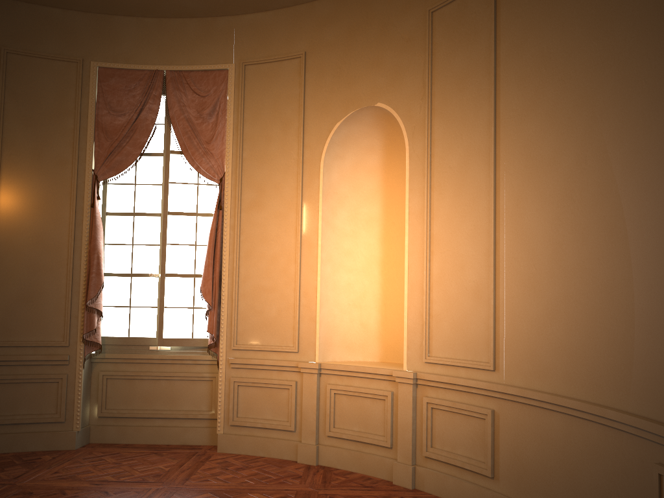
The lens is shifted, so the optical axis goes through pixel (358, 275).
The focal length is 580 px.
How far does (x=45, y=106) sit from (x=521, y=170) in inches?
180

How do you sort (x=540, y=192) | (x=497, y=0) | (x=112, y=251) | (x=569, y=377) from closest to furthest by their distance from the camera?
(x=569, y=377)
(x=540, y=192)
(x=497, y=0)
(x=112, y=251)

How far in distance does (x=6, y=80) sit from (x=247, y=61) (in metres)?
2.26

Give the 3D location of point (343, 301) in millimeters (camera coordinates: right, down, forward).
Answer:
(-136, 239, 5352)

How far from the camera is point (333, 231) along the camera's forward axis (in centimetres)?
533

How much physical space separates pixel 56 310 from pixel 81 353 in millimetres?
469

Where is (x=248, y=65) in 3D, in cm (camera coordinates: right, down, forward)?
(-108, -206, 564)

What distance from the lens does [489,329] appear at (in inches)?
155

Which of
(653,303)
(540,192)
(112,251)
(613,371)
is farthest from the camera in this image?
(112,251)

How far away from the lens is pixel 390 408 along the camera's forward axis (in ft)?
15.2

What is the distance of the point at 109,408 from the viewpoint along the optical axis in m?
5.75

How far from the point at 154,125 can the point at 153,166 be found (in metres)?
0.41

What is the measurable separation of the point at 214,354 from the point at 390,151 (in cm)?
264

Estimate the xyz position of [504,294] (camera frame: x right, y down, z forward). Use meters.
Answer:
(0.97, 0.12, 3.83)

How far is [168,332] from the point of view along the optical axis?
5.69 m

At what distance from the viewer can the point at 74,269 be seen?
5.54 metres

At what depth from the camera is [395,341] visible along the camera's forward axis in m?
5.24

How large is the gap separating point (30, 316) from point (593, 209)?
4983 mm

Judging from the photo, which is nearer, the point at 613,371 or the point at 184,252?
the point at 613,371

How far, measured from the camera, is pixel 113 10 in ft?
18.5

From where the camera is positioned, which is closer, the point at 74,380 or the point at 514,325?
the point at 514,325

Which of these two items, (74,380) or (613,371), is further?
(74,380)

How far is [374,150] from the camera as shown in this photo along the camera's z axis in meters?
5.41
